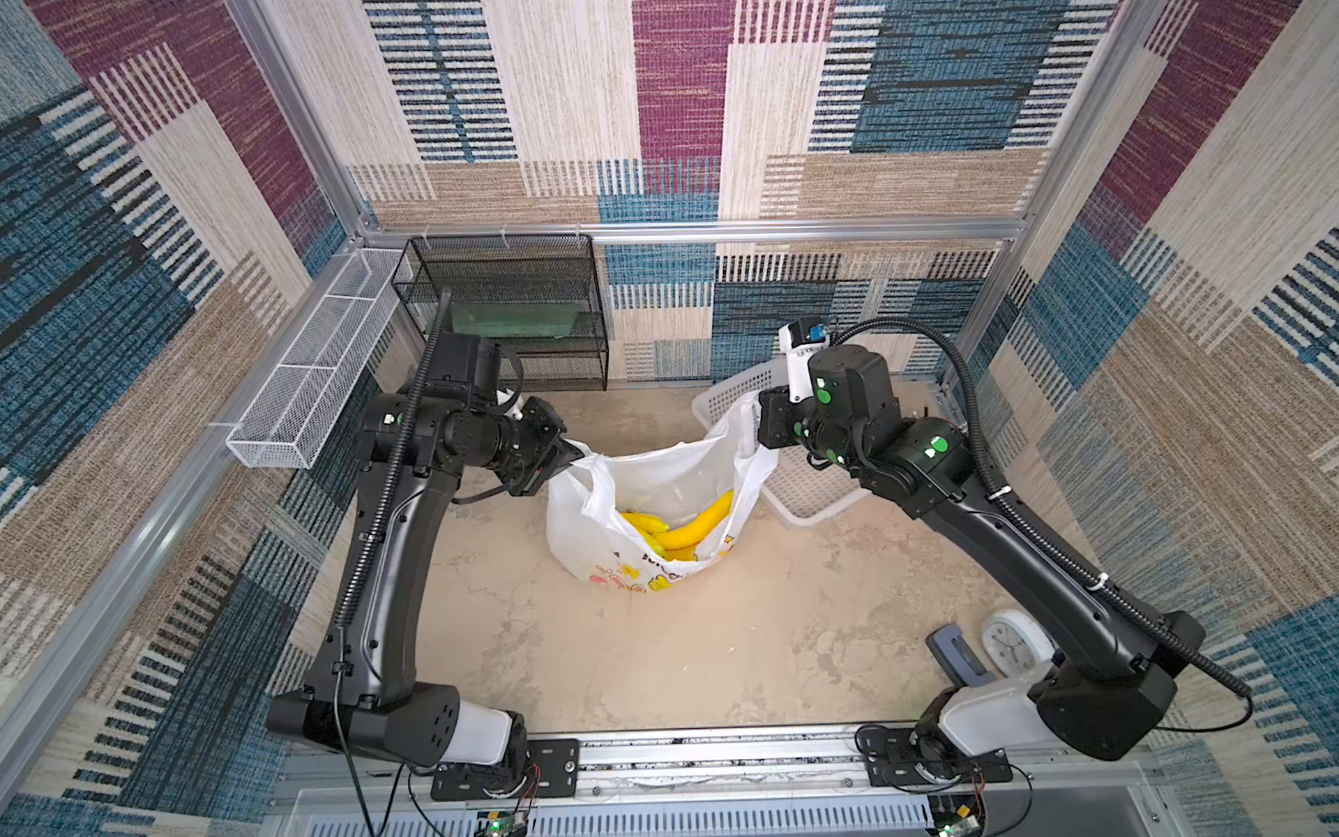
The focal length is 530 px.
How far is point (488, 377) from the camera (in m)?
0.527
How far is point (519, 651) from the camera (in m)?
0.858
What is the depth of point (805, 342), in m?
0.581
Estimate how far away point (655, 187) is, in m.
0.913
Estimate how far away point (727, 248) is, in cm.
101.9
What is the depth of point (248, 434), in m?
0.666
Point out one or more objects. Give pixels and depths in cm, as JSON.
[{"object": "white wire mesh basket", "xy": [285, 425], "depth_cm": 71.3}]
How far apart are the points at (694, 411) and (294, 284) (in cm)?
68.6
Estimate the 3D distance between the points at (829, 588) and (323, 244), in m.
1.032
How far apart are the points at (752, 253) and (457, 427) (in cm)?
75.2
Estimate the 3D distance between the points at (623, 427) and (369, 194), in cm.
63.1
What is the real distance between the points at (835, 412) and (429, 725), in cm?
44.3
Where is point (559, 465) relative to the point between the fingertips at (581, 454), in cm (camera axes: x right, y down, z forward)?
-1.5, 1.1, -6.2
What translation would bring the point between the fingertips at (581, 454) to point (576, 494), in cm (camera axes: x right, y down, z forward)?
-1.6, 5.6, 4.5
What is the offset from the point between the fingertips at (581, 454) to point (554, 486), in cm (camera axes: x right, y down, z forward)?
-4.7, 4.6, 4.8
